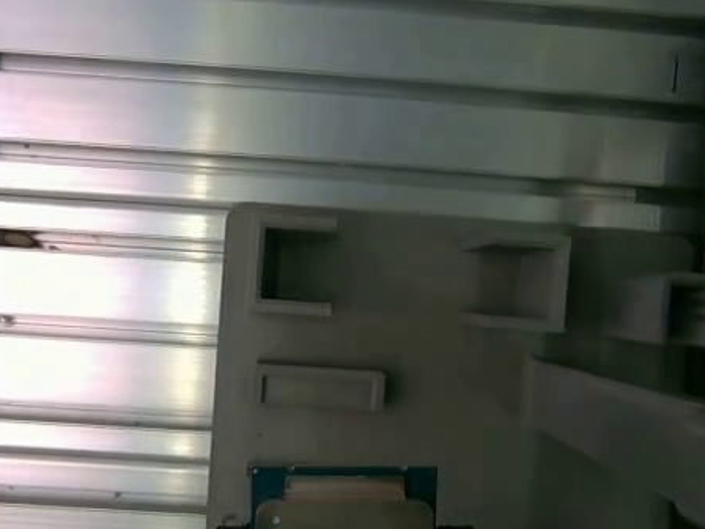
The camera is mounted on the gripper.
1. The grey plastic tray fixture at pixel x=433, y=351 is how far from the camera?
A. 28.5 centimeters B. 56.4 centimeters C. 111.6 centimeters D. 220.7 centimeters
A
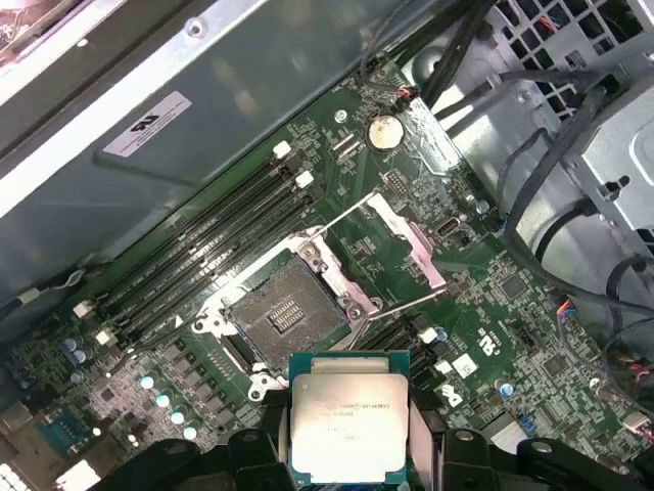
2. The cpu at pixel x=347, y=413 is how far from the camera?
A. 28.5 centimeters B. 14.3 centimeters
B
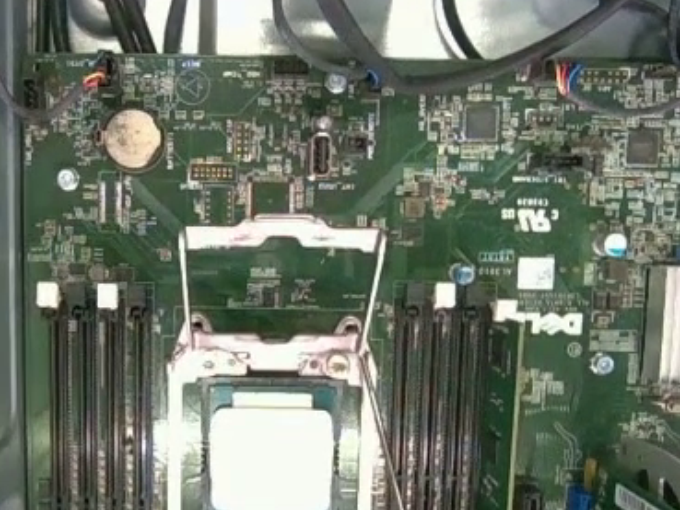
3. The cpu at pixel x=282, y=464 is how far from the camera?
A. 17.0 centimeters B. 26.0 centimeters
B
